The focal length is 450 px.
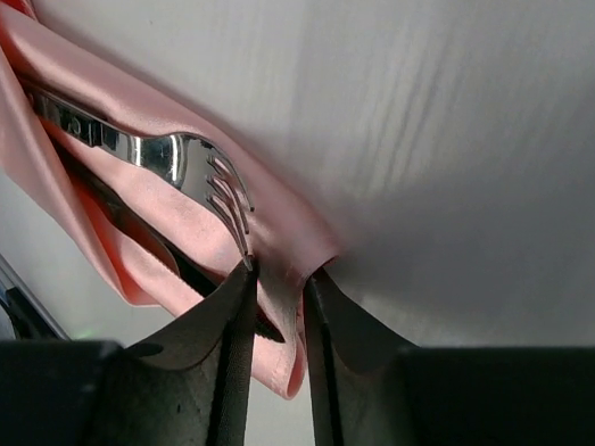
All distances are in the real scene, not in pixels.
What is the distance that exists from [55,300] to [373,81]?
1.190 ft

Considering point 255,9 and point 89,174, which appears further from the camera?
point 89,174

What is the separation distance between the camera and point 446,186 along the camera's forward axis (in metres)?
0.107

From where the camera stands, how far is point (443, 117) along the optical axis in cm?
10.2

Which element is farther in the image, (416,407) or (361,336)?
(361,336)

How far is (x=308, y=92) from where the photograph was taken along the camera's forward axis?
0.123 metres

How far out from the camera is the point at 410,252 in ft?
0.396

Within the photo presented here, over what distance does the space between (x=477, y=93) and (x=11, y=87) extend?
206mm

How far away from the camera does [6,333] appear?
56.9 cm

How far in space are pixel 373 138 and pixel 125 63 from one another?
11.7 cm

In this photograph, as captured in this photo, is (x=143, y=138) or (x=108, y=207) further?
(x=108, y=207)

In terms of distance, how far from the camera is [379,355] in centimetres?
7.2

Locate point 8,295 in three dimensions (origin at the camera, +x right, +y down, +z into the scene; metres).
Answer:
(-0.296, 0.074, 0.446)

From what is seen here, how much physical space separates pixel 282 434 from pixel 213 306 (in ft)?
0.425

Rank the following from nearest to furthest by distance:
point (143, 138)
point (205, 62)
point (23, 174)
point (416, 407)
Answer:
point (416, 407)
point (205, 62)
point (143, 138)
point (23, 174)

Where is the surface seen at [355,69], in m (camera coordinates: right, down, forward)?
(0.015, -0.039, 0.111)

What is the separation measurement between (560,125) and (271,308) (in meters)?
0.099

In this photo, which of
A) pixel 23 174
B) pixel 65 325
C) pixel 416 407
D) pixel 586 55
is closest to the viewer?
pixel 416 407

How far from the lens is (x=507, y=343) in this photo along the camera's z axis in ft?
0.367

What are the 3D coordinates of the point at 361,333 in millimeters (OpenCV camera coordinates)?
(12, 20, 83)

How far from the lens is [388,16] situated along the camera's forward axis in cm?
10.1

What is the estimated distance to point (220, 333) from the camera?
3.24 inches

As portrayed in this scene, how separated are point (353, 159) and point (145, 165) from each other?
0.091 m
